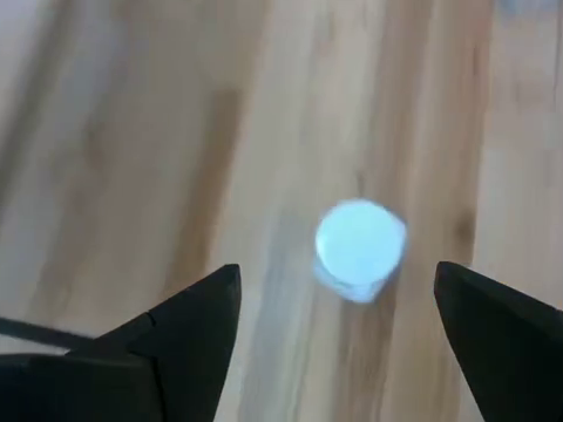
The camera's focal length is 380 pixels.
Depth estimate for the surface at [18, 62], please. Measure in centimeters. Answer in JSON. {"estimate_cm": 35.9}
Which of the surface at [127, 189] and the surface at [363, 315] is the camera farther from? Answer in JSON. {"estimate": "surface at [127, 189]"}
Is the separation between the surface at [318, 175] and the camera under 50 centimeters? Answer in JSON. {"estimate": true}
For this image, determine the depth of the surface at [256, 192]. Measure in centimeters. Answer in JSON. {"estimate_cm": 27.8}
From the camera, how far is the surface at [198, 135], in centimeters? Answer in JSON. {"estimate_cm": 30.0}
